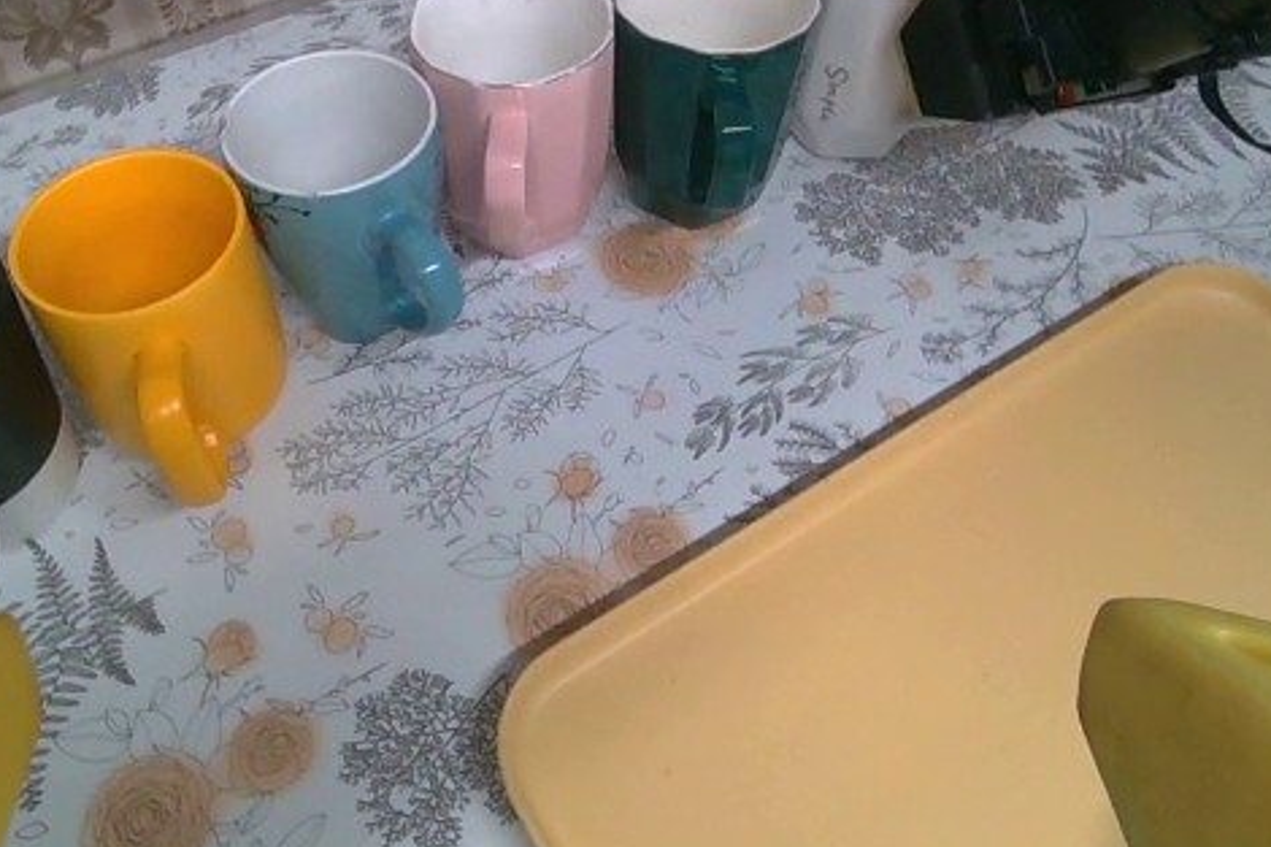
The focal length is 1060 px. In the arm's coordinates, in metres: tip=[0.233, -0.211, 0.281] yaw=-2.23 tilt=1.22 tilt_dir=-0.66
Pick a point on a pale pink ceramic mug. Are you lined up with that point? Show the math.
Pale pink ceramic mug: at (512, 36)
Where the gripper would land if lowered vertically: below the image
Error right in the image ≈ -0.014 m
Error up in the image ≈ 0.342 m
Image right, in the arm's axes = (cos(yaw), sin(yaw)) = (cos(-2.23), sin(-2.23)) = (-0.612, -0.790)
Image up, in the arm's axes = (-sin(yaw), cos(yaw)) = (0.790, -0.612)
Move = error right * image right + error up * image up = -0.014 * (-0.612, -0.790) + 0.342 * (0.790, -0.612) = (0.279, -0.198) m
New position = tip + move = (0.233, -0.211) + (0.279, -0.198) = (0.512, -0.409) m
Length of the move = sqrt(0.279^2 + (-0.198)^2) = 0.342 m
Lined up (within 0.02 m)? 0.342 >= 0.02, so no
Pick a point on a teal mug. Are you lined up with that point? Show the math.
Teal mug: at (717, 12)
Where the gripper would land if lowered vertically: below the image
Error right in the image ≈ 0.076 m
Error up in the image ≈ 0.361 m
Image right, in the arm's axes = (cos(yaw), sin(yaw)) = (cos(-2.23), sin(-2.23)) = (-0.612, -0.790)
Image up, in the arm's axes = (-sin(yaw), cos(yaw)) = (0.790, -0.612)
Move = error right * image right + error up * image up = 0.076 * (-0.612, -0.790) + 0.361 * (0.790, -0.612) = (0.239, -0.281) m
New position = tip + move = (0.233, -0.211) + (0.239, -0.281) = (0.472, -0.492) m
Length of the move = sqrt(0.239^2 + (-0.281)^2) = 0.369 m
Lined up (within 0.02 m)? 0.369 >= 0.02, so no
